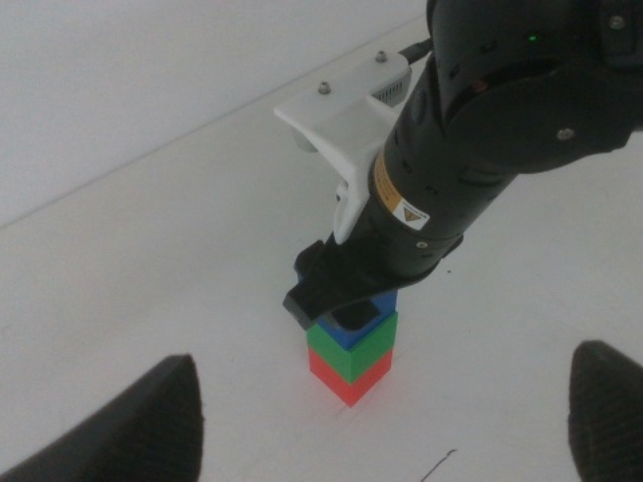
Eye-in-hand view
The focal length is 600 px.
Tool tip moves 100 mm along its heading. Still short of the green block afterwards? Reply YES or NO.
YES.
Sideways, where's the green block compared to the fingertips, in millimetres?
18 mm left.
